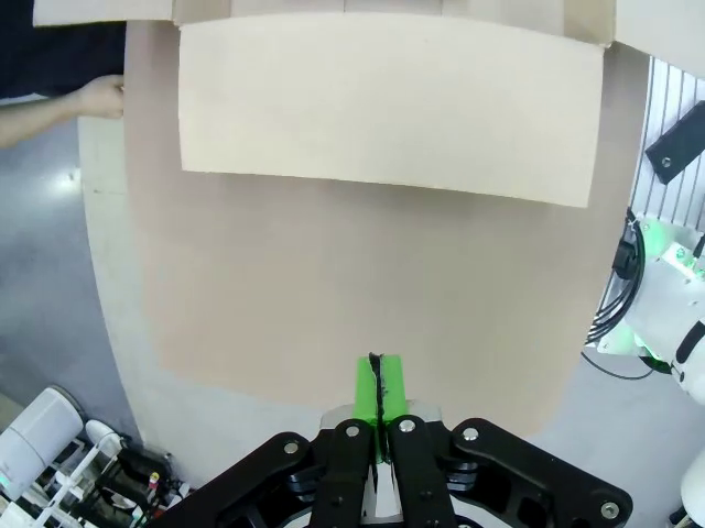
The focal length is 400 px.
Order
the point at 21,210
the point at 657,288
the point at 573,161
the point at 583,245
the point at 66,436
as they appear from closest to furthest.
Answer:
the point at 573,161 < the point at 583,245 < the point at 657,288 < the point at 21,210 < the point at 66,436

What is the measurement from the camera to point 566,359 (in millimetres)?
443

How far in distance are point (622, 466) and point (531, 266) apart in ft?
5.691

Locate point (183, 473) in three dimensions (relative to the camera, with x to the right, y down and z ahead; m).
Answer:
(-1.072, 1.310, 2.163)

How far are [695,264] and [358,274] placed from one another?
0.508 meters

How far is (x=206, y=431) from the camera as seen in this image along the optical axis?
1920 millimetres

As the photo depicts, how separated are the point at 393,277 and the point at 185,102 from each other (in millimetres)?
279

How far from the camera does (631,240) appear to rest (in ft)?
1.604

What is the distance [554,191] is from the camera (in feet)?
0.884

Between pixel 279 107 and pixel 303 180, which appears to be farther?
pixel 303 180

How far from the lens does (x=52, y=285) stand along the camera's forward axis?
1.763 meters

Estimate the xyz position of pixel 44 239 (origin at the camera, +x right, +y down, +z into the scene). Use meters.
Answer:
(-1.605, -0.157, 1.649)

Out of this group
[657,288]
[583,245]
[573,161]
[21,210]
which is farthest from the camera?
[21,210]

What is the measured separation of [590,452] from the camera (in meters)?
1.386

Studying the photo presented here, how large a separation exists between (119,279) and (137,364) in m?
0.487

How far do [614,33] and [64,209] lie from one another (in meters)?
2.066

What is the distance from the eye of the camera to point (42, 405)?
1966mm

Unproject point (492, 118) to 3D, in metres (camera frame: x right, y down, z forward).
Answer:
(0.102, -0.109, 0.261)

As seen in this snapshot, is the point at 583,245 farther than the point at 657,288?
No

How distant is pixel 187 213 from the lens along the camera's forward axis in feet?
1.481

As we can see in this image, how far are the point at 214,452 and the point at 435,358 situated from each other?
1.972 meters

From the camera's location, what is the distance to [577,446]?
1.382m

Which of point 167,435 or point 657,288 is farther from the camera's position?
point 167,435
